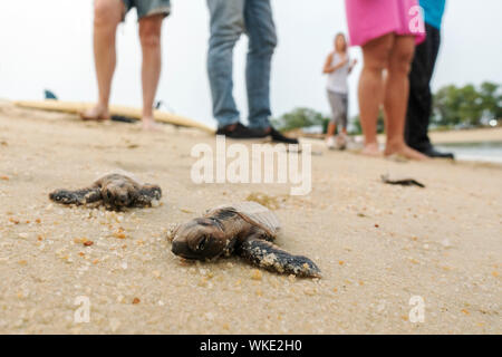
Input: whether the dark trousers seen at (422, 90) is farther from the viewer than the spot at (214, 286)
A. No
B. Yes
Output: B
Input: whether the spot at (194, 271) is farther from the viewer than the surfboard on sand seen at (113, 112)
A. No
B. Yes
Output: A
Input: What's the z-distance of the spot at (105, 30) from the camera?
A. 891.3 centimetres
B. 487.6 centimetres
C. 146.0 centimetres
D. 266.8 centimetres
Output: D
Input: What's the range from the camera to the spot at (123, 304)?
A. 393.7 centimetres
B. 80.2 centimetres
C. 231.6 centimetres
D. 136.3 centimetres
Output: D
